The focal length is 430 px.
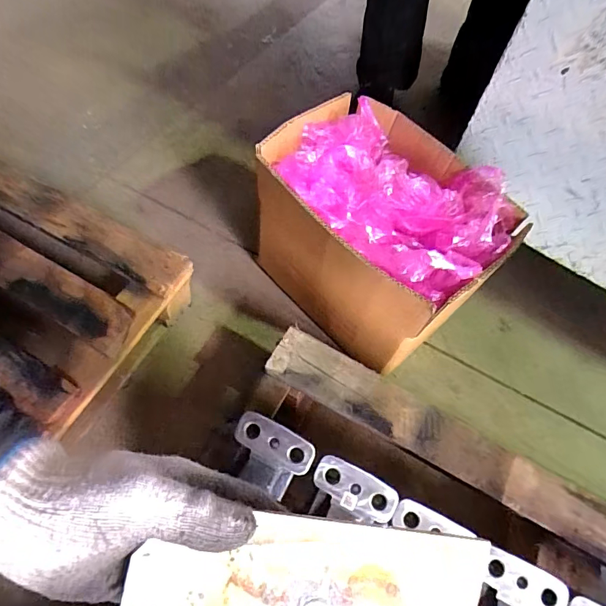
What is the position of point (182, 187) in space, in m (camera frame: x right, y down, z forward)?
(-0.278, -0.268, 0.982)

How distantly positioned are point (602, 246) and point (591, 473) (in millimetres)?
365

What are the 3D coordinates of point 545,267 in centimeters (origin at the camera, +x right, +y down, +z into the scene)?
(45.2, -6.7, 79.3)

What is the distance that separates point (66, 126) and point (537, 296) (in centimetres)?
113.8

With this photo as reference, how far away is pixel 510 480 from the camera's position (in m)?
0.539

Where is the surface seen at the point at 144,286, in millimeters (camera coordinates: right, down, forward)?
(-241, -26, 647)

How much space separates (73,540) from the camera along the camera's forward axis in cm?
20.7

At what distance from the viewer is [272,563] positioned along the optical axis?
236 millimetres

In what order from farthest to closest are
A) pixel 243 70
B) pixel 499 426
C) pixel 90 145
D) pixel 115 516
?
1. pixel 243 70
2. pixel 90 145
3. pixel 499 426
4. pixel 115 516

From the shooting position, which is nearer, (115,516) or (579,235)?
(115,516)

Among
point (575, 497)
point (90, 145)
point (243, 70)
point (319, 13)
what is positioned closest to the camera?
point (575, 497)

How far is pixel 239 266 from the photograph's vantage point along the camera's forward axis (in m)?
0.844

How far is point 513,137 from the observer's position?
0.671 m

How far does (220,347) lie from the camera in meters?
0.750

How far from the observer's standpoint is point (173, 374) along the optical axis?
717 millimetres

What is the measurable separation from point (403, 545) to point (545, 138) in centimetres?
63.3

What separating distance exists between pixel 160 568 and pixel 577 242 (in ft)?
2.538

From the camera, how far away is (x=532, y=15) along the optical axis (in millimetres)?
554

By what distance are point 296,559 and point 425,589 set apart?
0.074 m

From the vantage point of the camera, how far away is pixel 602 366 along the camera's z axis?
788 mm

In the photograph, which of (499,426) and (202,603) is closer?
(202,603)

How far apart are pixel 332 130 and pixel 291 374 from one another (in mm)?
393

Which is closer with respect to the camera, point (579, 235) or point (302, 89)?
point (579, 235)
